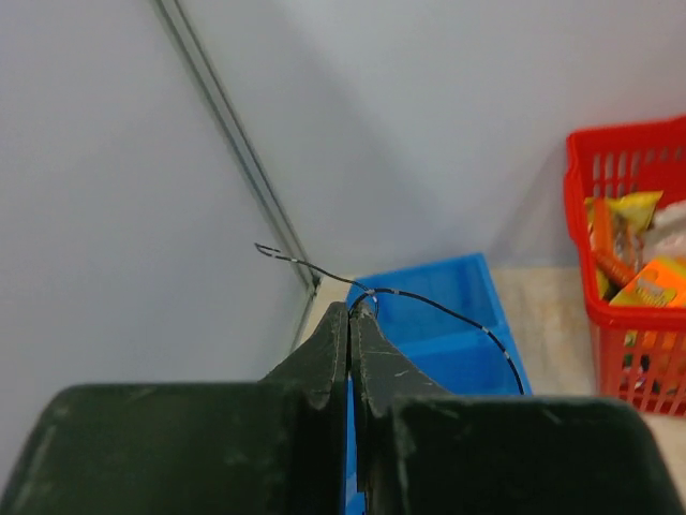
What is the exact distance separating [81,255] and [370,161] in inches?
16.59

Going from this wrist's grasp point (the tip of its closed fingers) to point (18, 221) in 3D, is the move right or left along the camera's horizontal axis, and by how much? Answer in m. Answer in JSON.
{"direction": "left", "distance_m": 0.303}

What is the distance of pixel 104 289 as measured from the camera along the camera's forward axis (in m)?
0.456

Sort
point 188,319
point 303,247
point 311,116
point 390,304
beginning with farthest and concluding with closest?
1. point 303,247
2. point 390,304
3. point 311,116
4. point 188,319

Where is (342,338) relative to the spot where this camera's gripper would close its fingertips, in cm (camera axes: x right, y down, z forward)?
(-0.2, 0.1, -4.3)

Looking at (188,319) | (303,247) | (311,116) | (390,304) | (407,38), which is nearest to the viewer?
(407,38)

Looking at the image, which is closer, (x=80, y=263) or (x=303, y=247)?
(x=80, y=263)

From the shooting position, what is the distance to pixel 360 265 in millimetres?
850

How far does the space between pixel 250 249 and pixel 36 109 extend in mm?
364

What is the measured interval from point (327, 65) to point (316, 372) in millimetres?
570

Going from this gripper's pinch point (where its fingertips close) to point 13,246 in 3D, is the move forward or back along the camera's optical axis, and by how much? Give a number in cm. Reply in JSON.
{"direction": "forward", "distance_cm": 22.5}

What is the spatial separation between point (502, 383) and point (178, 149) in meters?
0.549

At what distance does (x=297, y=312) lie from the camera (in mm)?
840

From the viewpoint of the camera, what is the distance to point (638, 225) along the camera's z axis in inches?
23.03

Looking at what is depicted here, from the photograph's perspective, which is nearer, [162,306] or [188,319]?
[162,306]

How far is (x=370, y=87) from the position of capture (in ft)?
1.914

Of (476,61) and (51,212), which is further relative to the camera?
(476,61)

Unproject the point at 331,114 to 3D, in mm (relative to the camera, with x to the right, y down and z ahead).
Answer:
(-25, -215, 626)

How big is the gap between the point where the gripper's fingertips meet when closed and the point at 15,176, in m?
0.394

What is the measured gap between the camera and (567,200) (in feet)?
1.577

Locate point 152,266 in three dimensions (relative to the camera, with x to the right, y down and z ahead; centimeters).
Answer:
(-24.4, 1.0, 51.9)

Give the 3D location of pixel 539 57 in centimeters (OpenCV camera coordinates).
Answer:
(23.5, -24.7, 51.0)

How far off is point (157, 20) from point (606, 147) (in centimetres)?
62.0

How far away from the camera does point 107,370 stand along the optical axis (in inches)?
17.84

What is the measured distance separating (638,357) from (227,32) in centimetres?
63.3

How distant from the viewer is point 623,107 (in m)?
0.530

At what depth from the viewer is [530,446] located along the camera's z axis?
0.031 meters
